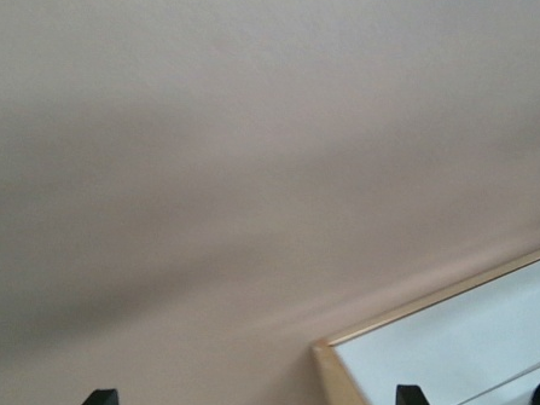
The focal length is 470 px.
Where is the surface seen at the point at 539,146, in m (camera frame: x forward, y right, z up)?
(0.394, 0.232, 0.048)

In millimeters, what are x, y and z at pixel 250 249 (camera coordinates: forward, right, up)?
(346, -14, -35)

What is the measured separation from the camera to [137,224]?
31.8cm

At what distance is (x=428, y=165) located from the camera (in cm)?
36.7

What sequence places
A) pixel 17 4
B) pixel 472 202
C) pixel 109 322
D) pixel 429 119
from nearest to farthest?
pixel 17 4
pixel 109 322
pixel 429 119
pixel 472 202

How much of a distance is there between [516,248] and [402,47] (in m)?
0.219

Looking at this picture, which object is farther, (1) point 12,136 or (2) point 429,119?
(2) point 429,119

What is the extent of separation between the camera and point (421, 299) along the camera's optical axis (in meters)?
0.402

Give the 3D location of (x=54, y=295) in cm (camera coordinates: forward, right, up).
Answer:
(31.7, -14.4, -6.3)

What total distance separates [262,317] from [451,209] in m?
0.180

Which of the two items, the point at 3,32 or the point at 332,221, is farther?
the point at 332,221

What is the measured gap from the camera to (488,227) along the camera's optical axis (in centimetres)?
40.3

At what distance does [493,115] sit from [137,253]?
29.5 centimetres

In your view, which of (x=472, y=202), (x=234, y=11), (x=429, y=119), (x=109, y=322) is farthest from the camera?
(x=472, y=202)

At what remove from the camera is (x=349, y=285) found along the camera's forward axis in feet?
1.246

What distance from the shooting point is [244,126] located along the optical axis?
319 millimetres

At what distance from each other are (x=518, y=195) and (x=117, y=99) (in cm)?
33.6

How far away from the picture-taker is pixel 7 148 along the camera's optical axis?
284 millimetres

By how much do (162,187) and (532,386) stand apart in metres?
0.276

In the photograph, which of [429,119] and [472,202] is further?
[472,202]

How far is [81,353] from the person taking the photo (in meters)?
0.334

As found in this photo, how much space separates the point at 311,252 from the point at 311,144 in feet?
0.274

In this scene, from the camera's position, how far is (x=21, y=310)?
313 millimetres
